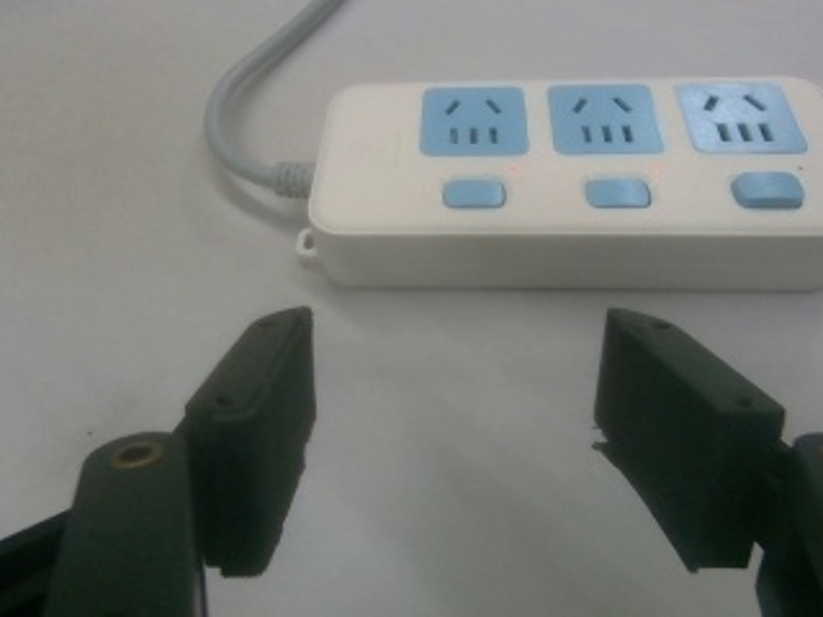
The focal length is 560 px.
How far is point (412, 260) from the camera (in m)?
0.17
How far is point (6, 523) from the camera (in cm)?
15.5
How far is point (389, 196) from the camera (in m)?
0.17
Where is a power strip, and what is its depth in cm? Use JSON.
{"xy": [657, 183], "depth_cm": 16.4}
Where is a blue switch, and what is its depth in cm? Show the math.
Location: (767, 188)
Endpoints: (734, 191), (803, 191)
Size in pixels = 803 - 734 = 69 px
Actual size ≈ 1.9 cm
Depth = focal length × actual size / size in pixels = 560 × 1.9 / 69 = 15.4 cm
